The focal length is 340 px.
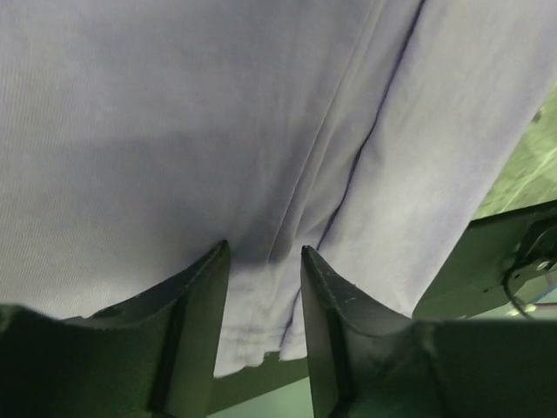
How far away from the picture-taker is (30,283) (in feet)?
0.40

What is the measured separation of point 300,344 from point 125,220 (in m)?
0.13

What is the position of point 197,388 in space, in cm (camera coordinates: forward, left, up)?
(9.5, 2.2, -5.0)

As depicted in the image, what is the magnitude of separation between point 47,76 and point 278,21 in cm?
6.7

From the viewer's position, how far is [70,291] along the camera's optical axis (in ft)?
0.43

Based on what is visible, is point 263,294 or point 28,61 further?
point 263,294

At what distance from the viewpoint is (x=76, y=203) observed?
112 mm

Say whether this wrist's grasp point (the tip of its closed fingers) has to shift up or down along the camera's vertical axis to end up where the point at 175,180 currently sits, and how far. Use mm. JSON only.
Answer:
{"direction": "up", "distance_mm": 29}

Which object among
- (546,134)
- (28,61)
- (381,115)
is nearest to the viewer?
(28,61)

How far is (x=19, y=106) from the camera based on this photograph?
0.299ft

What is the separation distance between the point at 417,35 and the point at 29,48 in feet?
0.41

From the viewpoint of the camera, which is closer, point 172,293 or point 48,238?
point 172,293

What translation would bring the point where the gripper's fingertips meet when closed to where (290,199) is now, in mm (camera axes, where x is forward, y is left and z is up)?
(-3, -11, 23)

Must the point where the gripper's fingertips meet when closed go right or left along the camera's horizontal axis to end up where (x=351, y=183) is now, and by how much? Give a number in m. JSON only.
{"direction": "right", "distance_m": 0.040}

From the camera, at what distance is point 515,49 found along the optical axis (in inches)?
5.96

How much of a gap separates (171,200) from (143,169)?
0.02 m

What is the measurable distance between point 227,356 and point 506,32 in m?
0.21

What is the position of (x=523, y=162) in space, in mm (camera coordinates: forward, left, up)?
(211, -154, 31)

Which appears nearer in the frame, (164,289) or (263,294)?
(164,289)

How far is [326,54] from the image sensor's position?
0.12m

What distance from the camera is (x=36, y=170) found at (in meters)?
0.10

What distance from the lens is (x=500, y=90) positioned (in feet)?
0.53

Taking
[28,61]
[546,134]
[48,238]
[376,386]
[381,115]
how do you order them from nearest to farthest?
[376,386] → [28,61] → [48,238] → [381,115] → [546,134]

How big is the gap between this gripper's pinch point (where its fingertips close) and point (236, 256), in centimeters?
1.3

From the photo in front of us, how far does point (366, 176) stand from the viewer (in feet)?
0.51

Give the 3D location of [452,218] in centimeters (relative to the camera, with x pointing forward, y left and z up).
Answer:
(19.2, -9.9, -0.4)

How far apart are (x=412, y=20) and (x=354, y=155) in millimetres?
55
